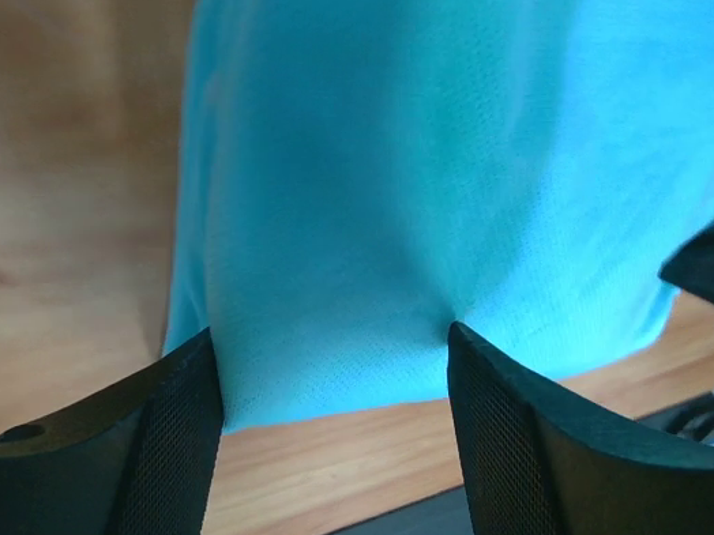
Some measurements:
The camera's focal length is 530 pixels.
1. How far back from the lens is the surface at <480, 447>? [inches] Roughly is fine.
About 5 inches
2. Checking: how far is the surface at <243, 316> from the surface at <481, 64>? [inches] Roughly is fine.
About 3 inches
3. How far apart are the surface at <188, 115> and the surface at <123, 286> in real space, point to point? [inches] Roughly is fine.
About 2 inches
4. does the surface at <49, 191> sit further than 8 inches away from the lens
No
5. What's the depth to the surface at <481, 64>? [inches] Roughly is fine.
About 5 inches
